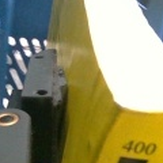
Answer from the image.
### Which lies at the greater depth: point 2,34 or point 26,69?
Point 26,69 lies farther out.

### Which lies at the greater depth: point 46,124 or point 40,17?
Point 40,17 lies farther out.

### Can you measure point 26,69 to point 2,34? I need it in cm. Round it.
Best guess: 13 cm.

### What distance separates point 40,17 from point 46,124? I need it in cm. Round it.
That's roughly 17 cm.

